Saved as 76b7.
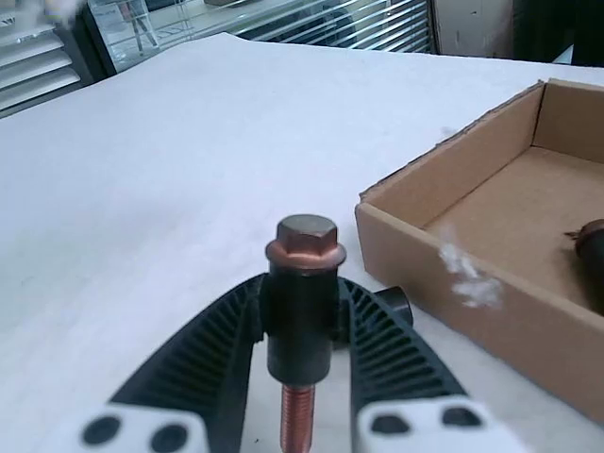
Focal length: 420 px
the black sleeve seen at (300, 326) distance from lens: 0.111 meters
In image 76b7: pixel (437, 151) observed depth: 0.212 meters
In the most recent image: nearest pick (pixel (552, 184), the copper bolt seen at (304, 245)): the copper bolt seen at (304, 245)
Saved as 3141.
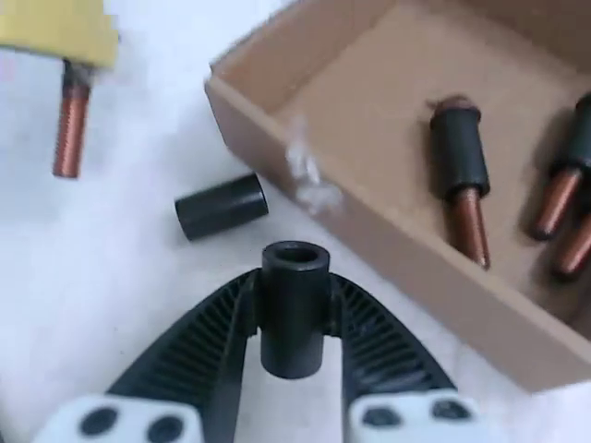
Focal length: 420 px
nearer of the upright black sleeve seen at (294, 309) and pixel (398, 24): the upright black sleeve seen at (294, 309)
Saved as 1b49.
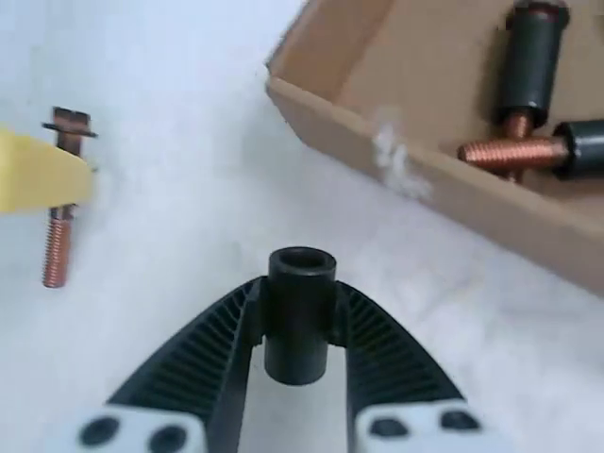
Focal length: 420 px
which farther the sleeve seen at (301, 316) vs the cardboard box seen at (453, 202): the cardboard box
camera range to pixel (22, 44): 0.241 meters
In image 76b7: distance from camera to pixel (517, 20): 1.343 meters
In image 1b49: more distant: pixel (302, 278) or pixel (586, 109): pixel (586, 109)
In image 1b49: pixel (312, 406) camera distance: 0.148 meters
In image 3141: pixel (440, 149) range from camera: 0.177 meters
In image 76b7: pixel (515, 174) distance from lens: 0.259 meters
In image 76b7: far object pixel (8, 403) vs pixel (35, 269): pixel (35, 269)
